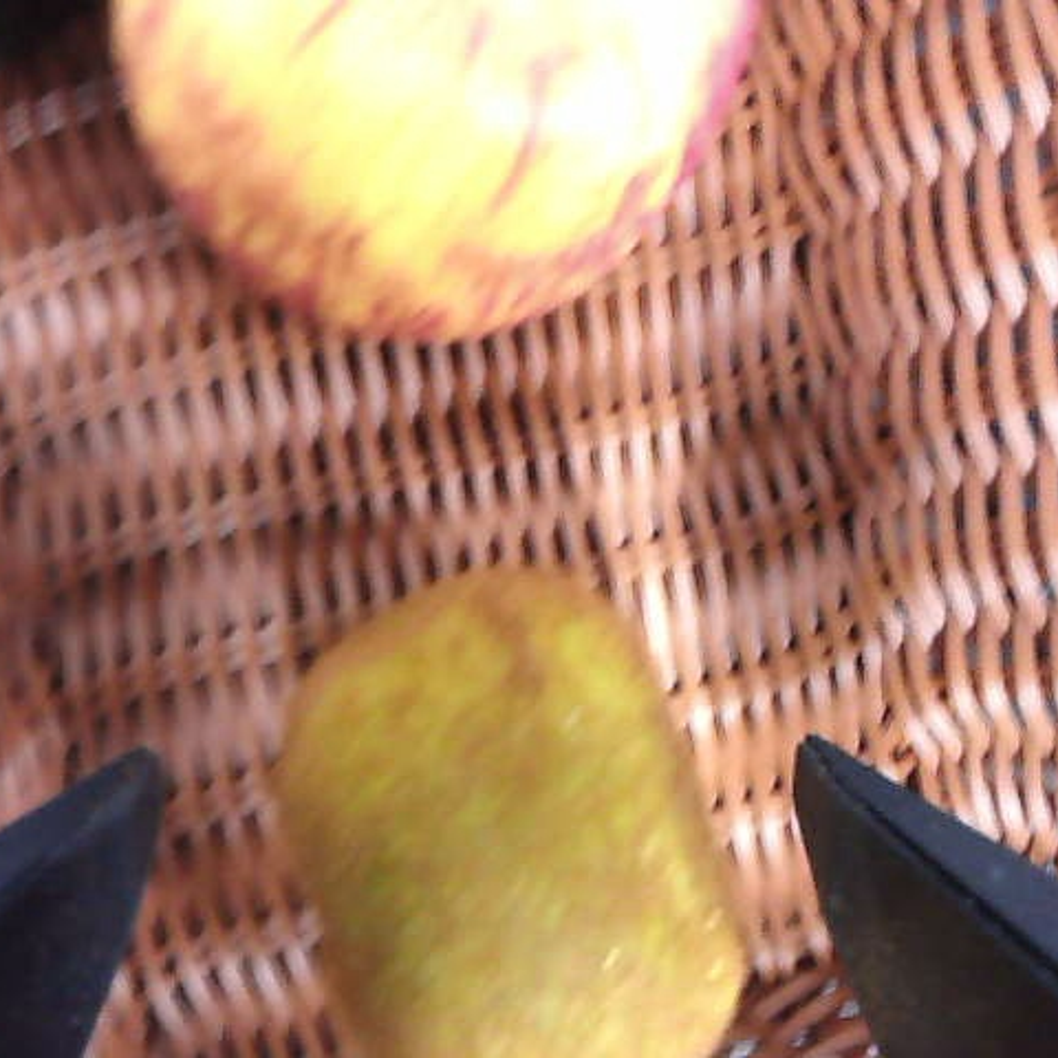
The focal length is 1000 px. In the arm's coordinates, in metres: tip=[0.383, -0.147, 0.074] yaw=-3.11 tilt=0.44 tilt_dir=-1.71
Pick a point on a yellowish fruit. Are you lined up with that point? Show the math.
Yellowish fruit: at (510, 827)
Going straight down, the gripper lands at: (490, 770)
Gap right in the image ≈ 0.002 m
Gap up in the image ≈ -0.004 m
Image right, in the arm's axes = (cos(yaw), sin(yaw)) = (cos(-3.11), sin(-3.11)) = (-1.000, -0.032)
Image up, in the arm's axes = (-sin(yaw), cos(yaw)) = (0.032, -1.000)
Move = gap right * image right + gap up * image up = 0.002 * (-1.000, -0.032) + (-0.004) * (0.032, -1.000) = (-0.002, 0.004) m
Target = tip + move = (0.383, -0.147) + (-0.002, 0.004) = (0.381, -0.143) m
Length of the move = sqrt((-0.002)^2 + 0.004^2) = 0.004 m
Lined up (within 0.02 m)? 0.004 < 0.02, so yes
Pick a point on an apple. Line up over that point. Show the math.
Apple: at (424, 144)
Going straight down, the gripper lands at: (490, 770)
Gap right in the image ≈ -0.008 m
Gap up in the image ≈ 0.064 m
Image right, in the arm's axes = (cos(yaw), sin(yaw)) = (cos(-3.11), sin(-3.11)) = (-1.000, -0.032)
Image up, in the arm's axes = (-sin(yaw), cos(yaw)) = (0.032, -1.000)
Move = gap right * image right + gap up * image up = -0.008 * (-1.000, -0.032) + 0.064 * (0.032, -1.000) = (0.010, -0.064) m
Target = tip + move = (0.383, -0.147) + (0.010, -0.064) = (0.393, -0.211) m
Length of the move = sqrt(0.010^2 + (-0.064)^2) = 0.065 m
Already lined up (within 0.02 m)? 0.065 >= 0.02, so no
